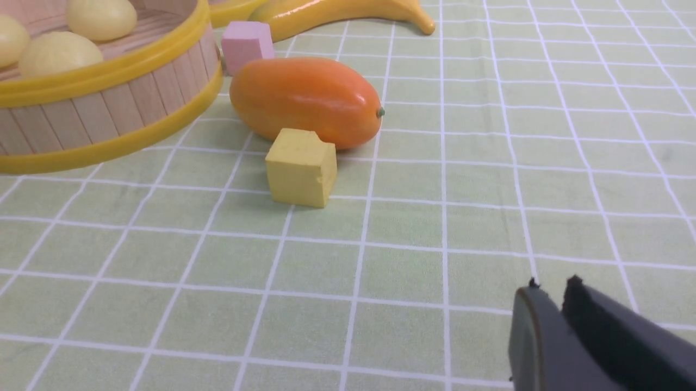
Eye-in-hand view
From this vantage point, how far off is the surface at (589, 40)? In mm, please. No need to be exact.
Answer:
About 467 millimeters.
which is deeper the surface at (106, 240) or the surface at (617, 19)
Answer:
The surface at (617, 19).
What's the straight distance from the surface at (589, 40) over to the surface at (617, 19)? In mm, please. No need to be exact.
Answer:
About 58 millimeters.
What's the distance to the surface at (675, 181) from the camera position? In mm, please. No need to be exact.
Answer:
About 321 millimeters.
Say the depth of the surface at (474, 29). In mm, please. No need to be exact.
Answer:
About 495 millimeters.
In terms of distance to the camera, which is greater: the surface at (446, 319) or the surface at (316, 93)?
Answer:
The surface at (316, 93).
